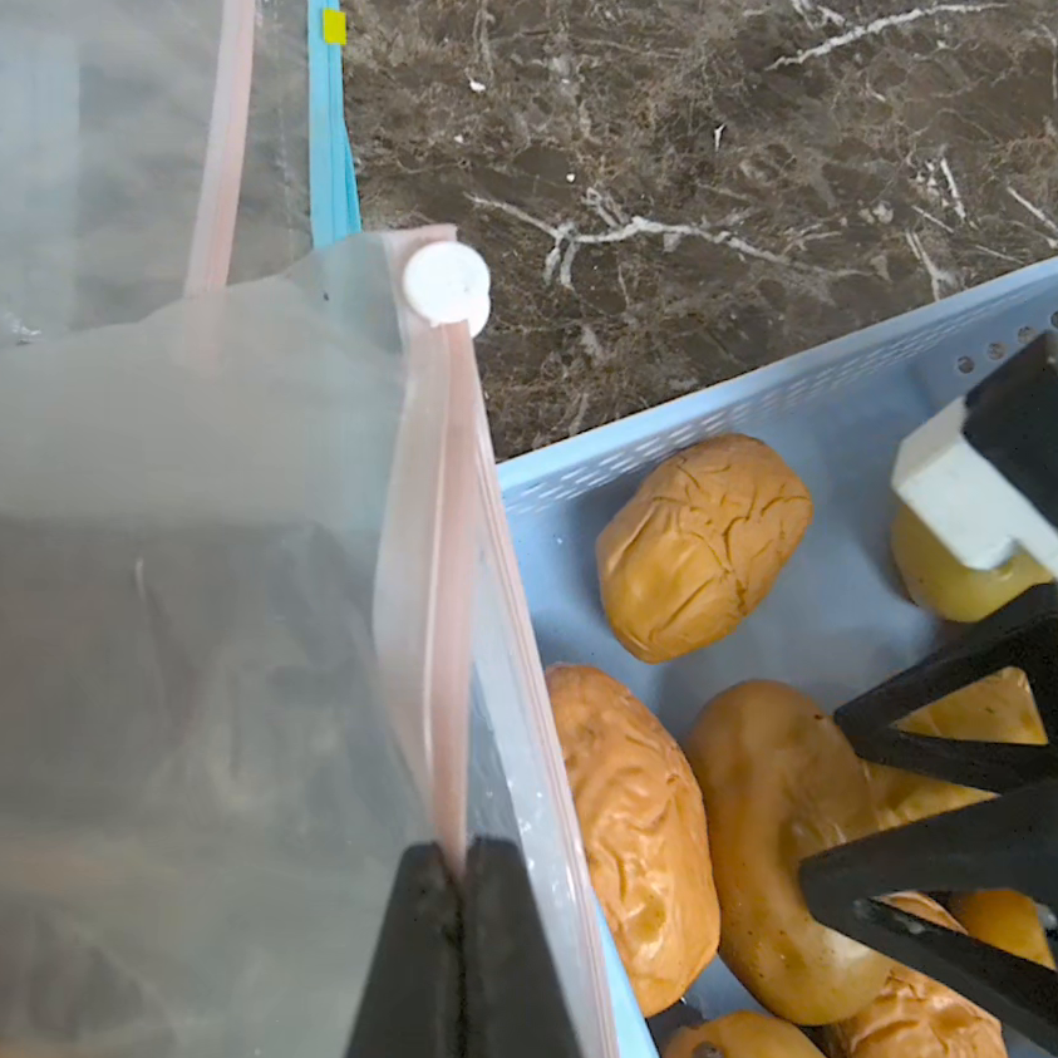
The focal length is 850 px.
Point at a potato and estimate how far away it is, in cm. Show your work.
Position in the image: (704, 536)
Opposite edges: (613, 630), (782, 461)
Span in pixels = √((782 − 613)² + (630 − 461)²) = 239 px
Physical span ≈ 8.3 cm
Depth = focal length × physical span / span in pixels = 850 × 8.3 / 239 = 29.5 cm
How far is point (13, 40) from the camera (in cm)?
25.8
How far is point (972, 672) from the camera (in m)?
0.261
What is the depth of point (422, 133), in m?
0.357
